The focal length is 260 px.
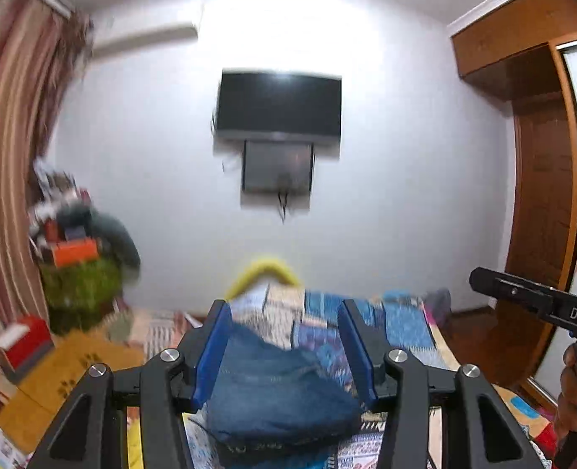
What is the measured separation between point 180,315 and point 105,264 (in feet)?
2.28

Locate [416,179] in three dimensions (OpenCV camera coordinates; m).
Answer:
(0.872, -0.378, 1.574)

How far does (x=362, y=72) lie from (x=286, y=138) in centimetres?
73.2

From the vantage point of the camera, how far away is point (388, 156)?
1.53m

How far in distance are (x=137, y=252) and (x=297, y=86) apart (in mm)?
1392

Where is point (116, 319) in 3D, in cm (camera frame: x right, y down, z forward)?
(-70.9, 34.5, 84.8)

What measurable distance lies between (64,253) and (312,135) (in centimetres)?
147.1

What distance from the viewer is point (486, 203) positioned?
1678mm

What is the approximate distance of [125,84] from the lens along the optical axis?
125.2 centimetres

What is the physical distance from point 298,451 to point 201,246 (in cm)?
130.9

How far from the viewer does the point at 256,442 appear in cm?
29.4

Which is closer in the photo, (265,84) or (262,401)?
(262,401)

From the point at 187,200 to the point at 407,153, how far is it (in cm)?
143.3

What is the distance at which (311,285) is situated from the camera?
63.33 inches

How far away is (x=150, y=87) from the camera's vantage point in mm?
1287

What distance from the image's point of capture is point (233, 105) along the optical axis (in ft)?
4.35

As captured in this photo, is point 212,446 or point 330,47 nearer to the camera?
point 212,446

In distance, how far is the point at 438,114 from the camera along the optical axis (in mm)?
1508

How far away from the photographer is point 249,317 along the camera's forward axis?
27.97 inches

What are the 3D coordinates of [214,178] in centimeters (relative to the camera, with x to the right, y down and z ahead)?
(-43.1, -32.7, 143.7)

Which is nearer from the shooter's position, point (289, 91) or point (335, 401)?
point (335, 401)
